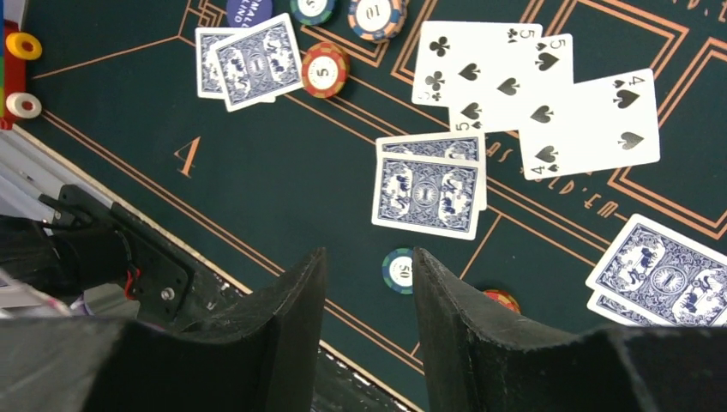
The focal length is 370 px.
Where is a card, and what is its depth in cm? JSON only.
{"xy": [428, 188], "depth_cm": 30.7}
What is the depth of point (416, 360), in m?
0.332
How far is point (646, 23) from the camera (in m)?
0.246
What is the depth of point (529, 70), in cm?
27.1
